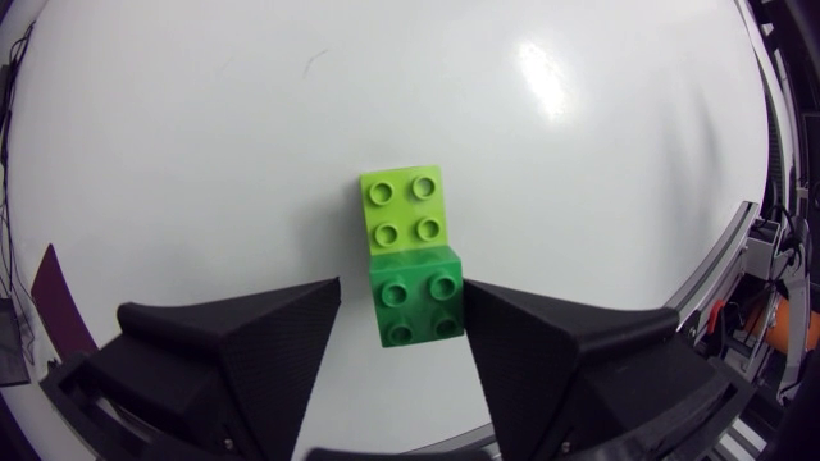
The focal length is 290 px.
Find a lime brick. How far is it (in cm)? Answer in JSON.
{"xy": [402, 196], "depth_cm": 10.9}
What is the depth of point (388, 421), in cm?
19.3
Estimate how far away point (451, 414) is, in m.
0.195
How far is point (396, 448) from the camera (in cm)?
19.9
